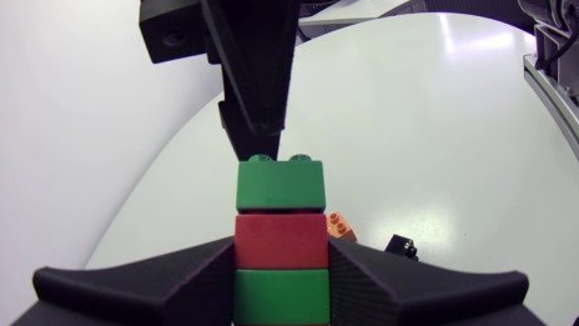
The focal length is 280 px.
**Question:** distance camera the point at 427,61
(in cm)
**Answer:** 45.6 cm

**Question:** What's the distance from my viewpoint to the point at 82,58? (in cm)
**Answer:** 57.2 cm

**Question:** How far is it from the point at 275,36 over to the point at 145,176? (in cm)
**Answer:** 69.3 cm

